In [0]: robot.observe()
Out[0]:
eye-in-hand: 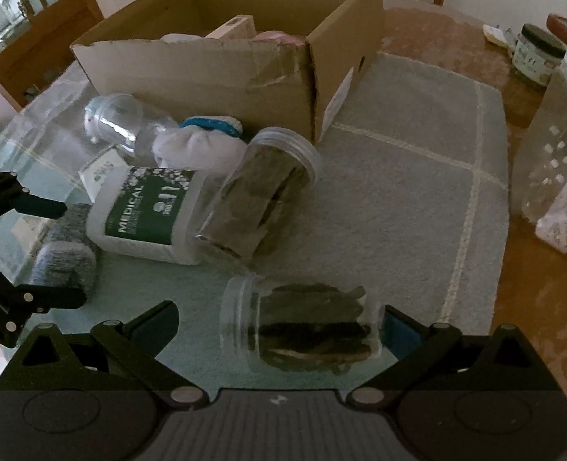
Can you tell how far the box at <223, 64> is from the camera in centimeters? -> Roughly 18.5 centimeters.
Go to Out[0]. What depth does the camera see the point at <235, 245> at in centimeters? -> Roughly 16.1 centimeters from the viewpoint.
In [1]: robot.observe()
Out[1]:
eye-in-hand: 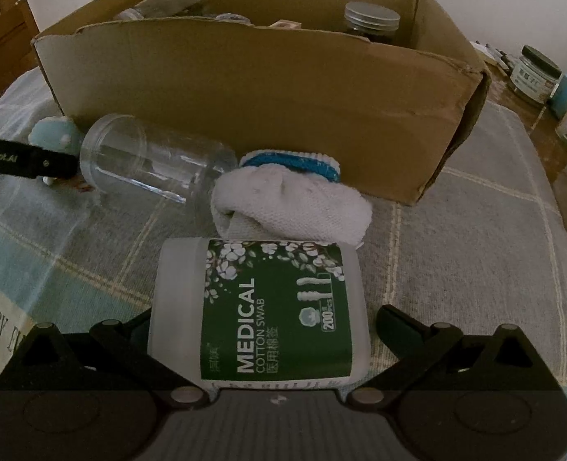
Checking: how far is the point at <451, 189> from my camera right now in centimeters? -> 20.3 centimeters, roughly.
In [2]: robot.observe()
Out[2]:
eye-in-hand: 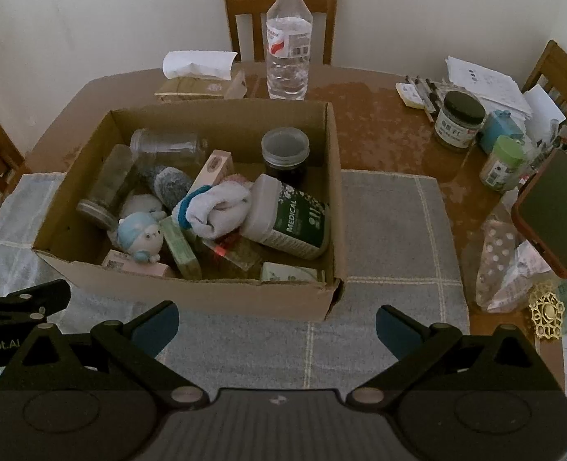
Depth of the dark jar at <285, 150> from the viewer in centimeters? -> 32.5 centimeters or so.
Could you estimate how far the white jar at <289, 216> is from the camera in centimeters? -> Estimated at 29.5 centimeters.
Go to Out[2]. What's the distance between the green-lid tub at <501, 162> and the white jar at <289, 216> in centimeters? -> Roughly 32.2 centimeters in a straight line.
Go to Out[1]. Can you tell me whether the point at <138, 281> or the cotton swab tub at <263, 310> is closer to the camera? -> That would be the cotton swab tub at <263, 310>.
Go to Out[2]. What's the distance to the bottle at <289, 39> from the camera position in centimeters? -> Maybe 37.5 centimeters.
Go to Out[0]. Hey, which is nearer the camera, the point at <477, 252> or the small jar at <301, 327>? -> The small jar at <301, 327> sits closer.
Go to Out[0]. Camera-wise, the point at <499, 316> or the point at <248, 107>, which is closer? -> The point at <499, 316>, I think.
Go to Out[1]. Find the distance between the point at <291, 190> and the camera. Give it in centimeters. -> It's roughly 14.5 centimeters from the lens.
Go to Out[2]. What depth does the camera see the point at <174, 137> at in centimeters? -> 34.3 centimeters, roughly.
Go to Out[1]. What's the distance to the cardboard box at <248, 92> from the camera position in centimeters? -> That's 14.7 centimeters.
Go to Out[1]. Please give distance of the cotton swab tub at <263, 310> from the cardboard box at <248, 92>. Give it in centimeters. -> Looks like 10.8 centimeters.
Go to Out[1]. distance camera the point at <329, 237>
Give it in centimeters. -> 13.9 centimeters from the camera.
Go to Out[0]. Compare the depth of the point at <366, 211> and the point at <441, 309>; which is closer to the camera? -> The point at <441, 309> is nearer the lens.
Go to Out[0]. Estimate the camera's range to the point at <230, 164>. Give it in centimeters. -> I'd estimate 21.4 centimeters.
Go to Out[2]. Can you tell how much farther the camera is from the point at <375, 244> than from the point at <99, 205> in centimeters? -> By about 6.1 centimeters.
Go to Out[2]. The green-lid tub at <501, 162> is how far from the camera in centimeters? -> The camera is 35.1 centimeters from the green-lid tub at <501, 162>.
